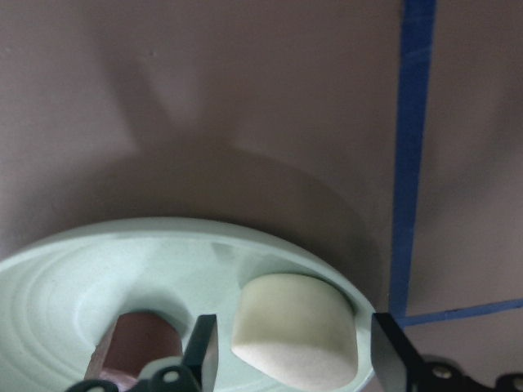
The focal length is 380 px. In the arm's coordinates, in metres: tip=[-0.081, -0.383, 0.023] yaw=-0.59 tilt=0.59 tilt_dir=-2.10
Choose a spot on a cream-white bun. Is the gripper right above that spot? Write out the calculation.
Cream-white bun: at (294, 327)
Where the gripper would land: (292, 332)
Gap right in the image ≈ 0.000 m
Gap up in the image ≈ 0.012 m
Image right, in the arm's axes = (cos(yaw), sin(yaw)) = (cos(-0.59), sin(-0.59)) = (0.831, -0.556)
Image up, in the arm's axes = (-sin(yaw), cos(yaw)) = (0.556, 0.831)
Move = gap right · image right + gap up · image up = 0.000 · (0.831, -0.556) + 0.012 · (0.556, 0.831) = (0.007, 0.010) m
Target = tip + move = (-0.081, -0.383) + (0.007, 0.010) = (-0.074, -0.373) m
Distance to move = √(0.007² + 0.010²) = 0.012 m
Lined up (within 0.02 m)? 0.012 < 0.02, so yes
